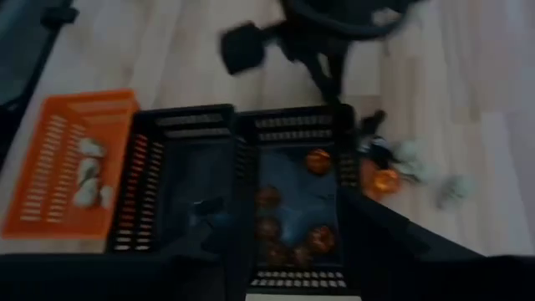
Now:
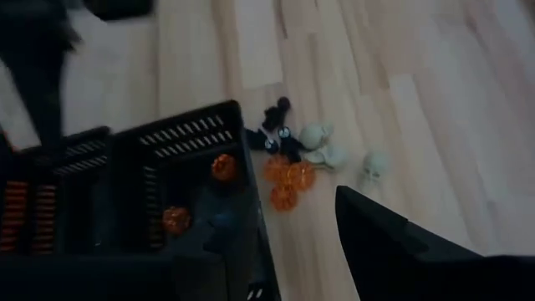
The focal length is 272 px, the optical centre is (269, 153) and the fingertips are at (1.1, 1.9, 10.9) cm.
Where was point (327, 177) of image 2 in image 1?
[409, 188]
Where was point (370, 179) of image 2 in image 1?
[453, 198]
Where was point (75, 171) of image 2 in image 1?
[183, 136]
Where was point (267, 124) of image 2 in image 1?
[362, 131]
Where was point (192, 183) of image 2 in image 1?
[284, 168]
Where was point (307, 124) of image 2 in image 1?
[397, 138]
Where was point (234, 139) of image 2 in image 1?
[333, 138]
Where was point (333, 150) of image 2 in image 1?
[422, 166]
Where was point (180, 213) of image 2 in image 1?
[271, 193]
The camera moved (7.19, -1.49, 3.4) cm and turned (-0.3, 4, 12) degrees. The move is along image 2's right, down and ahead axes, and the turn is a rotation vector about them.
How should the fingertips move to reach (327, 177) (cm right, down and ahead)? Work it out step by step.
In image 1: (409, 188)
Lens distortion: small
With the camera's turn undone = (409, 188) rotated by (0.3, -4, -12) degrees = (390, 159)
Disparity in x = 390 - 327 = 63 px
Pixels from centre = 390 - 269 = 121 px
Depth = (focal length * move right - pixels from centre * move ahead) / disparity = (272 * 7.19 - 121 * 3.4) / 63 = (1955.68 - 411.4) / 63 = 1544.28 / 63 = 24.5 cm
Right of the camera = (x - centre x) * depth / focal length = (327 - 269) * 24.5 / 272 = 5.2 cm
Down from the camera = (y - centre y) * depth / focal length = (177 - 153) * 24.5 / 272 = 2.2 cm
From the fingertips = (right, down, depth) - fingertips = (5.2, 2.2, 24.5) - (1.1, 1.9, 10.9) = (4.1, 0.3, 13.6) cm
Is that point where the fingertips would close? no
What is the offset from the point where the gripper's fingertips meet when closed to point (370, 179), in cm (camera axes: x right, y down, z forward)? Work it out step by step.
In image 1: (453, 198)
Lens distortion: small
With the camera's turn undone = (453, 198) rotated by (0.3, -4, -12) degrees = (431, 159)
Disparity in x = 431 - 370 = 61 px
Pixels from centre = 431 - 269 = 162 px
Depth = (focal length * move right - pixels from centre * move ahead) / disparity = (272 * 7.19 - 162 * 3.4) / 61 = (1955.68 - 550.8) / 61 = 1404.88 / 61 = 23.0 cm
Right of the camera = (x - centre x) * depth / focal length = (370 - 269) * 23.0 / 272 = 8.5 cm
Down from the camera = (y - centre y) * depth / focal length = (179 - 153) * 23.0 / 272 = 2.2 cm
From the fingertips = (right, down, depth) - fingertips = (8.5, 2.2, 23.0) - (1.1, 1.9, 10.9) = (7.4, 0.3, 12.1) cm
Is that point where the fingertips would close? no
